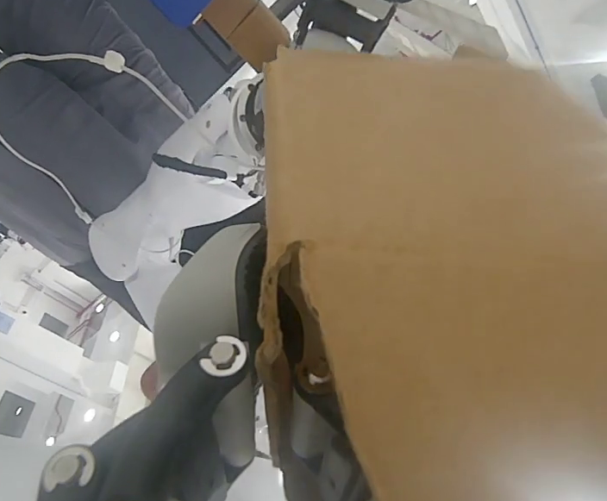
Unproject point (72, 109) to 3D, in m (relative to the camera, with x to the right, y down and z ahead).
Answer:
(-0.397, -0.243, 0.688)

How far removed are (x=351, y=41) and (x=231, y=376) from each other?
249 millimetres

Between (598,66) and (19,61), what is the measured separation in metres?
7.216

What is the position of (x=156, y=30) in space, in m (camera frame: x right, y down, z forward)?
(-0.637, -0.955, 1.768)

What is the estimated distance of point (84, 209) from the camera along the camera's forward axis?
710 millimetres

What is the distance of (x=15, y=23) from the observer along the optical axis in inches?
26.15

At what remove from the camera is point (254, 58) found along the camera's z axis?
72.7 cm

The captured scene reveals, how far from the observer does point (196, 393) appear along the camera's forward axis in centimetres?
8.2

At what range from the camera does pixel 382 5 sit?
240 mm

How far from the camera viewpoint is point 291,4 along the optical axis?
169.6 centimetres

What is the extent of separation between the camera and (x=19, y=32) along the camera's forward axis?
0.672 meters

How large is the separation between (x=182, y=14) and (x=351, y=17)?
0.415 meters

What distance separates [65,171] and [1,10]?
287mm

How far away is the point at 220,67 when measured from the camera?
184.0 cm

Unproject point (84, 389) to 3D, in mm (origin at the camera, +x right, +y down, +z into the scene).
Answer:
(-3100, 1969, 5555)

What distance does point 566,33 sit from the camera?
632.4 centimetres
